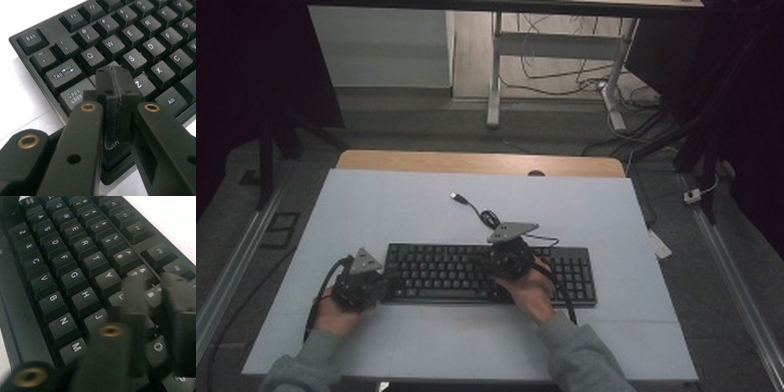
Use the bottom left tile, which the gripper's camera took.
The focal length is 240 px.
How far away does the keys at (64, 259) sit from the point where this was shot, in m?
0.172 m from the camera.

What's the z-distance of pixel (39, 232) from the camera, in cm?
Roughly 19.4 cm from the viewpoint.

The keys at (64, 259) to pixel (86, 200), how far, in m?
Looks like 0.068 m.

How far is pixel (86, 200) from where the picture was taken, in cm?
Around 20.6 cm.

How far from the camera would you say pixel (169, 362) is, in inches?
The camera is 4.7 in from pixel (169, 362).

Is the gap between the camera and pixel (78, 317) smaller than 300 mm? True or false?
true

